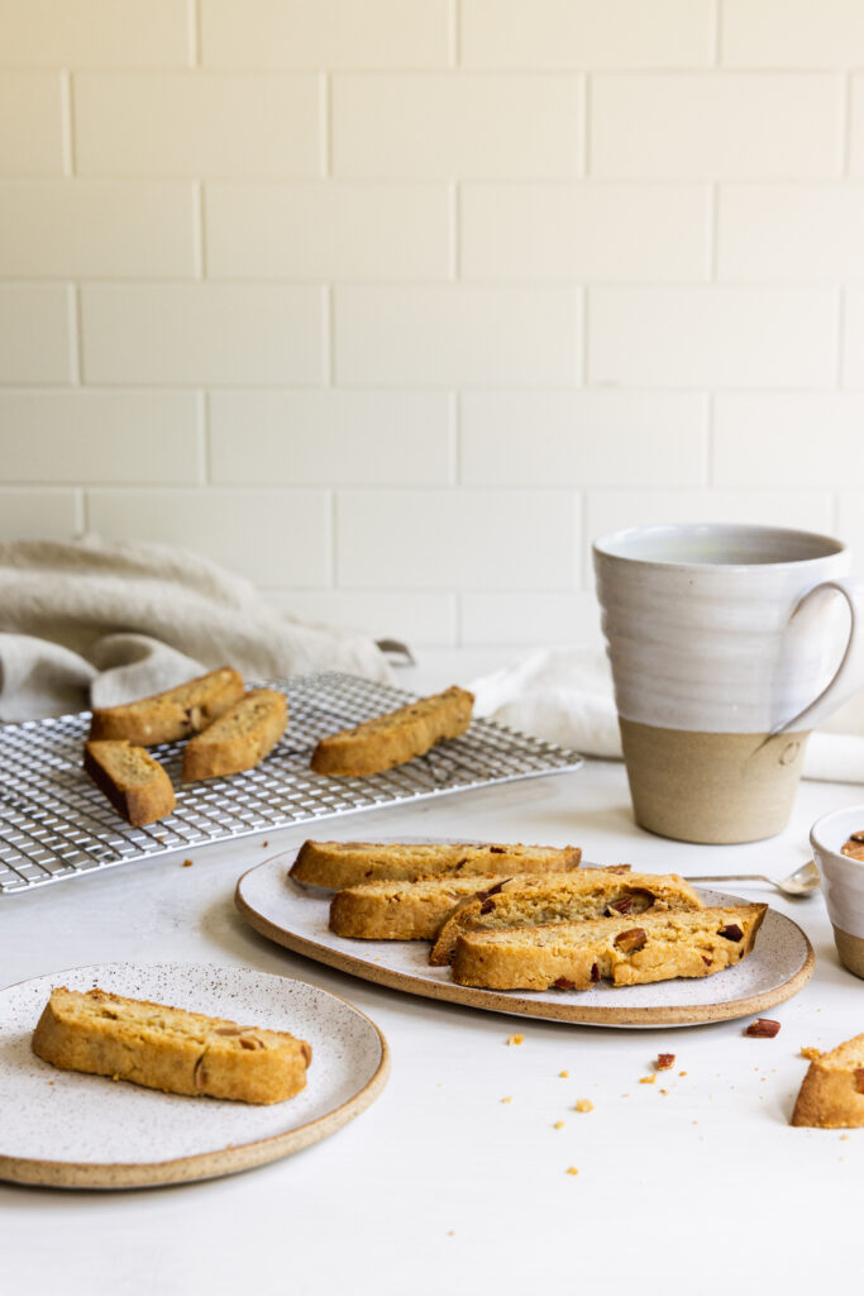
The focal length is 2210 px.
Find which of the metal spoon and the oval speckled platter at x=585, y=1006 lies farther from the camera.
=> metal spoon
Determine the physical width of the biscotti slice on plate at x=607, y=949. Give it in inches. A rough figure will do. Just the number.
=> 1
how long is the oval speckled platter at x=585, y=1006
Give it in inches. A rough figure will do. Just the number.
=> 8
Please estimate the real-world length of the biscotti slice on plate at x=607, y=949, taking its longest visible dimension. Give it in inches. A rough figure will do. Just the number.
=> 5
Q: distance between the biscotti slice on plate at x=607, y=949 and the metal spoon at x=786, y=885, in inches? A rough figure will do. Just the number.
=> 6
